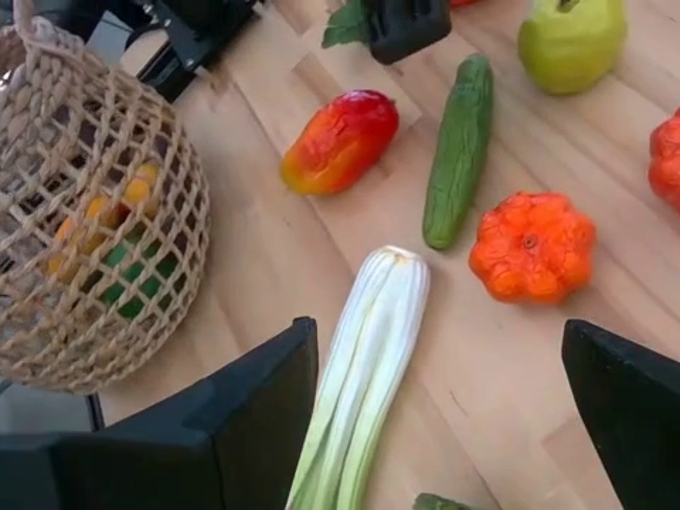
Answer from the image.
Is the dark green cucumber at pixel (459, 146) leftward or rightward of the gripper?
right
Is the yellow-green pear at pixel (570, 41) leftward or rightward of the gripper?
right
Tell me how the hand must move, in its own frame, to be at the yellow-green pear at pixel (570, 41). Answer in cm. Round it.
10 to the right, 8 up, 24 forward
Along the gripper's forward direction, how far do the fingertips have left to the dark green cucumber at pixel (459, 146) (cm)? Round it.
26
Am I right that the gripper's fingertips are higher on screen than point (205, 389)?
yep
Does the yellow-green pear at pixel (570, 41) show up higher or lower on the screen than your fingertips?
higher
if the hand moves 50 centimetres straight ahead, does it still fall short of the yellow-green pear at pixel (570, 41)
nope
